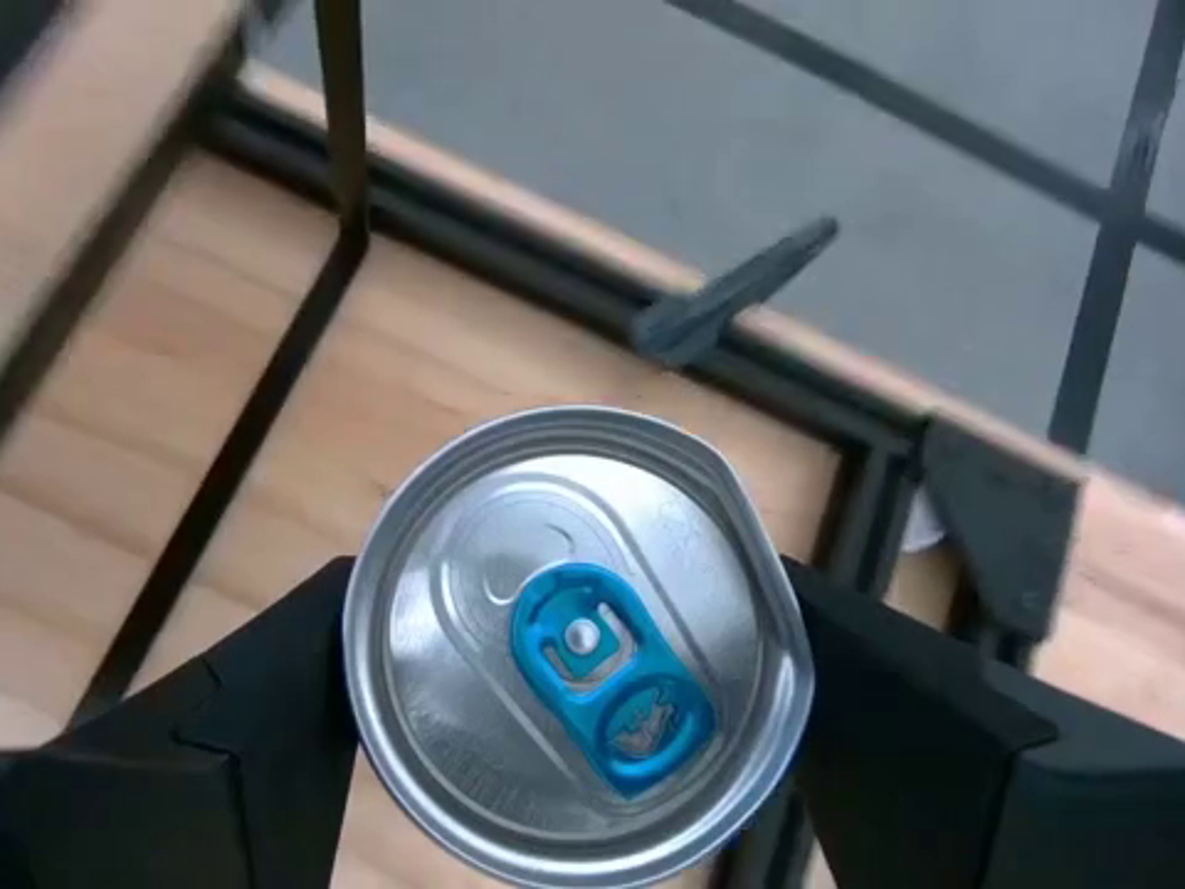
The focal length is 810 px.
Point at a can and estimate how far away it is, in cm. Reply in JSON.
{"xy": [578, 653], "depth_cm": 8.9}
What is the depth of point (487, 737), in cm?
8.8
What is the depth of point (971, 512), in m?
0.27
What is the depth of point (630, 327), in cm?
27.3
